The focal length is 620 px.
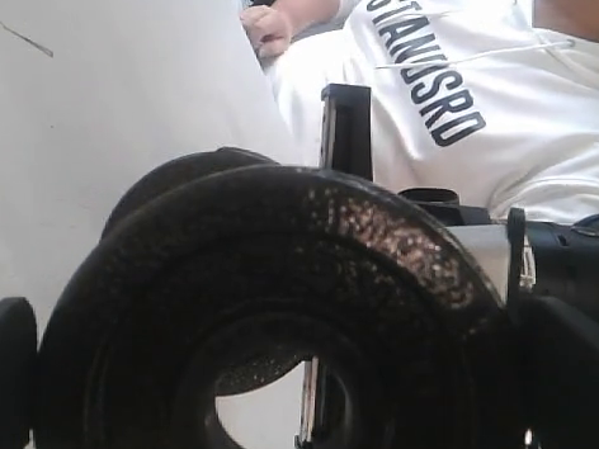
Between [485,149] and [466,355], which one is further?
[485,149]

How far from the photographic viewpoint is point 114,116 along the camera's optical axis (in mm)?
373

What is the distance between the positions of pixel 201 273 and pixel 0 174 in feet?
0.69

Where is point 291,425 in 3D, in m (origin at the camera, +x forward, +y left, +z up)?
(0.468, 0.006, -0.145)

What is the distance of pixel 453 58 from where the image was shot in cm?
78.7

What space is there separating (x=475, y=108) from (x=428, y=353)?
0.70 metres

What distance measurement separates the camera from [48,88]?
0.32 metres

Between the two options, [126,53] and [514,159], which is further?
[514,159]

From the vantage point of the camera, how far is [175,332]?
4.14 inches

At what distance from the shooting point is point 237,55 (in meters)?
0.62

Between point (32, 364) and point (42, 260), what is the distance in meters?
0.18

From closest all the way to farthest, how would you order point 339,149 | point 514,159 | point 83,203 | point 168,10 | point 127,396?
point 127,396, point 339,149, point 83,203, point 168,10, point 514,159

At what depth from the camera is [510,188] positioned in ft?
2.45

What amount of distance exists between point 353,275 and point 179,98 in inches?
15.07

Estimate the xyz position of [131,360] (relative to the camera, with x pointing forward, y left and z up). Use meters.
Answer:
(0.105, 0.028, -0.022)

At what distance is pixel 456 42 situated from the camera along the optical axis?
2.598 feet

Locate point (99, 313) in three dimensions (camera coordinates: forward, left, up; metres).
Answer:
(0.104, 0.033, -0.015)

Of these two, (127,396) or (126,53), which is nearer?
(127,396)

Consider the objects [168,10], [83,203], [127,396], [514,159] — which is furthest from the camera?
[514,159]

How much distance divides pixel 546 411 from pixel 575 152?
689 mm

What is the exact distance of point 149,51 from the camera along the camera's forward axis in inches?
17.27

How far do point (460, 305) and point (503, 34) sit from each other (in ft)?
2.47

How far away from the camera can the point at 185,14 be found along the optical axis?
1.728ft
